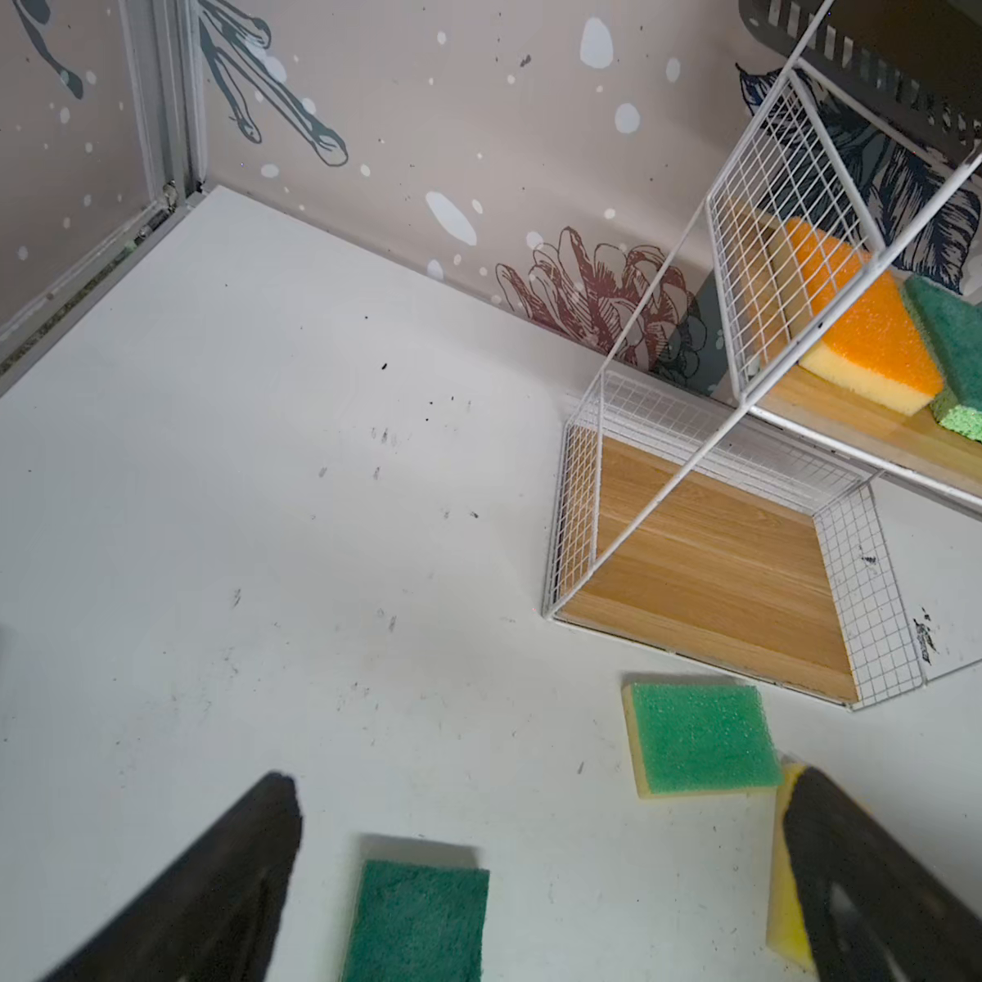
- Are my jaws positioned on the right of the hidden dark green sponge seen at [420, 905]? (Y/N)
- Y
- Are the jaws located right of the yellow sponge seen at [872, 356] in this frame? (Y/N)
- N
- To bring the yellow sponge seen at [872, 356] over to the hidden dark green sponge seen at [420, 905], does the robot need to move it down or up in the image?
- Down
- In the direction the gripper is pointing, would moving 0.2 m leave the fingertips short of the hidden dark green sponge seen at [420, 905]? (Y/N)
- N
